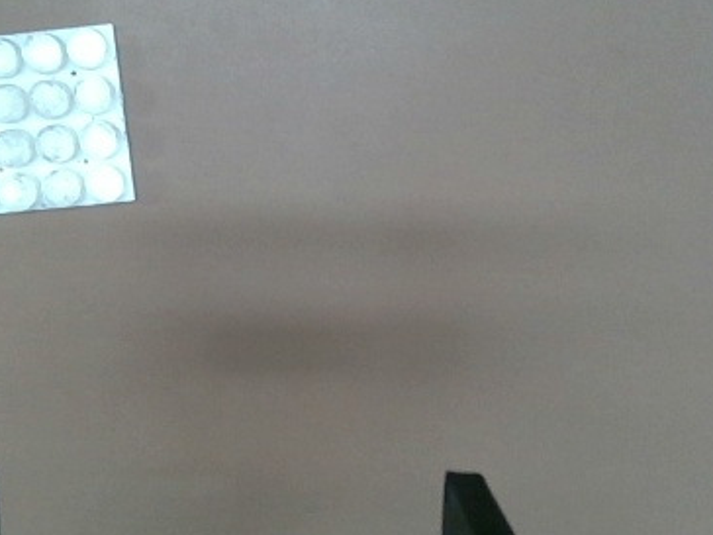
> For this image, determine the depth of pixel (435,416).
60.5 cm.
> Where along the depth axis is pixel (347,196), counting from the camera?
55.7 cm.
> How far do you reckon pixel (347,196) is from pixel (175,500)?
27.8 cm.
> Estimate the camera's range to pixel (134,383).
57.9 cm.
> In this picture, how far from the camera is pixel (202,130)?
53.7 cm.
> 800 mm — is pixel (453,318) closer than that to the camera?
Yes.
